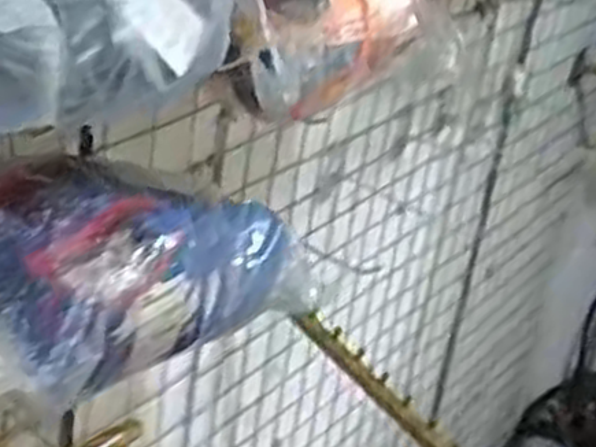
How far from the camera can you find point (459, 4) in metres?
1.46

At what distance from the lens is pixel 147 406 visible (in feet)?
3.50

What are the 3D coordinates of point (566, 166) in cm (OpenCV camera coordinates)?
(47.9, -10.4, 203.4)

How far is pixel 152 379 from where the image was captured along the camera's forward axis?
3.439 ft

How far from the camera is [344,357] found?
1.04 m

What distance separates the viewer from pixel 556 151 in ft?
6.44

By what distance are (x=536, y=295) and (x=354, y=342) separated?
753 mm

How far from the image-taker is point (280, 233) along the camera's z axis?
32.02 inches

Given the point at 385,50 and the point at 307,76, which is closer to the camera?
the point at 307,76

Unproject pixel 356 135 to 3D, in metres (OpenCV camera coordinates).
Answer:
(0.068, -0.103, 1.280)

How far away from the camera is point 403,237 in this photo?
153.4 centimetres

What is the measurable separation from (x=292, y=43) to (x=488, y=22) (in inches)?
36.88

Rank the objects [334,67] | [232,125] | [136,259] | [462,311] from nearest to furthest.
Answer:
[136,259]
[334,67]
[232,125]
[462,311]

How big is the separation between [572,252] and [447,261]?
0.64 m

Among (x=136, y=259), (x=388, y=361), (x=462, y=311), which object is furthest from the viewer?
(x=462, y=311)

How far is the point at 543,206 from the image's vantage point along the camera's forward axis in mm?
2071

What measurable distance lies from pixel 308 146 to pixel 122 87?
62.2 centimetres

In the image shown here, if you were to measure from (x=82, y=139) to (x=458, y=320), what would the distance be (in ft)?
3.83

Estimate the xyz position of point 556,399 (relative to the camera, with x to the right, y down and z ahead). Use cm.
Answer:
(51.9, 35.6, 230.2)

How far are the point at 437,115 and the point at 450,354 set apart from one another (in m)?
0.55

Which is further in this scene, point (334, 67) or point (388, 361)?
point (388, 361)

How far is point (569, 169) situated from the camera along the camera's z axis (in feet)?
6.73

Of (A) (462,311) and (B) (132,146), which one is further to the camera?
(A) (462,311)
